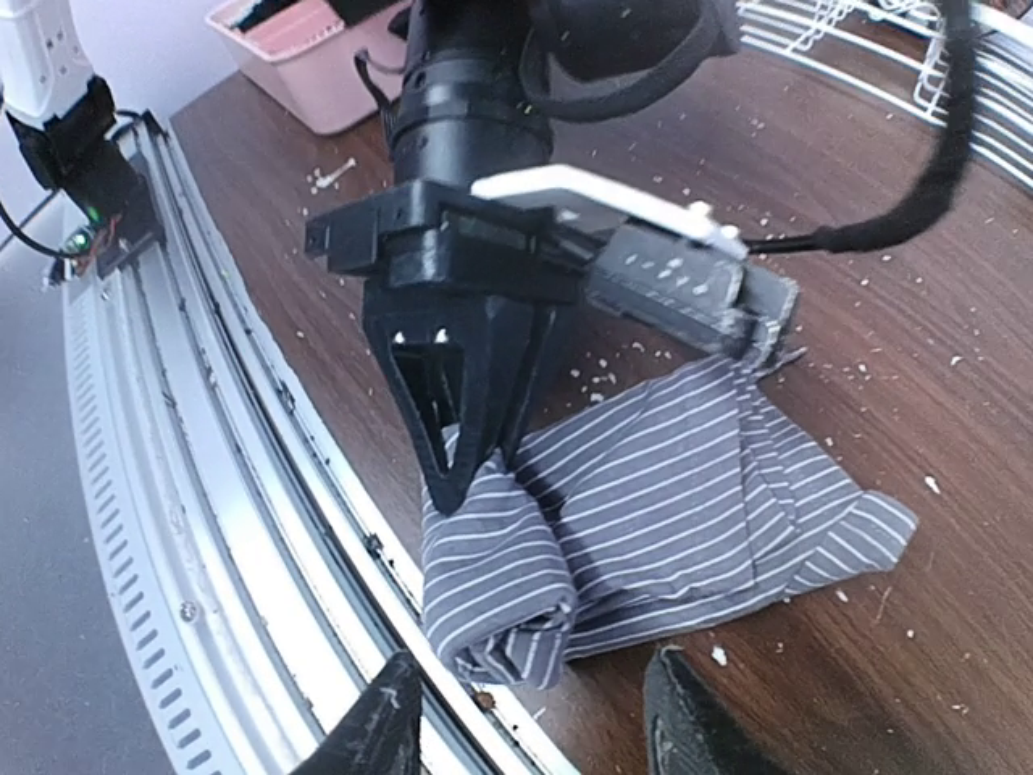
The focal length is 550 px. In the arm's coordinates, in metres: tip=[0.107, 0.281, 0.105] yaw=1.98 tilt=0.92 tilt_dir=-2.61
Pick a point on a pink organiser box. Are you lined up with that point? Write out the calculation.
Pink organiser box: at (299, 55)
Spot straight below the gripper: (577, 668)
Gap right in the picture ≈ -0.157 m
Gap up in the picture ≈ 0.347 m
Picture right, in the arm's axes = (cos(yaw), sin(yaw)) = (cos(1.98), sin(1.98)) = (-0.398, 0.917)
Picture up, in the arm's axes = (-sin(yaw), cos(yaw)) = (-0.917, -0.398)
Move = gap right × picture right + gap up × picture up = -0.157 × (-0.398, 0.917) + 0.347 × (-0.917, -0.398) = (-0.256, -0.282) m
Target = tip + move = (0.107, 0.281) + (-0.256, -0.282) = (-0.149, -0.001) m
Length of the move = √((-0.256)² + (-0.282)²) = 0.381 m
Lined up (within 0.02 m)? 0.381 ≥ 0.02, so no
